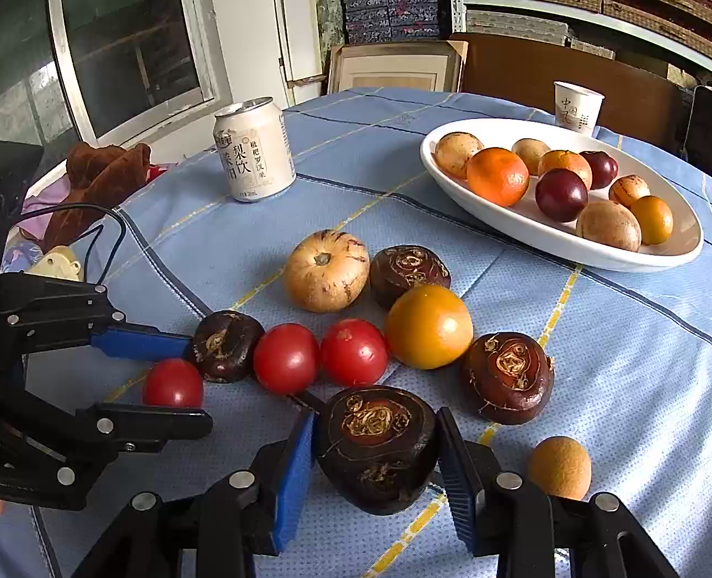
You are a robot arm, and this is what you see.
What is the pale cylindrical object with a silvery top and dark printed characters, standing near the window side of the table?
A drink can
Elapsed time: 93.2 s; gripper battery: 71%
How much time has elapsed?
The elapsed time is 93.2 s.
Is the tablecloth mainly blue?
Yes, the tablecloth is mainly blue.
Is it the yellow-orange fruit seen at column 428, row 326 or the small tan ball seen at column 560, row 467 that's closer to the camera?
The small tan ball.
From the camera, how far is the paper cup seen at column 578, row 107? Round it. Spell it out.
Thirty-three centimetres.
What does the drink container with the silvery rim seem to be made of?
Metal
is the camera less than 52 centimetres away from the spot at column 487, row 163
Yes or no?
Yes.
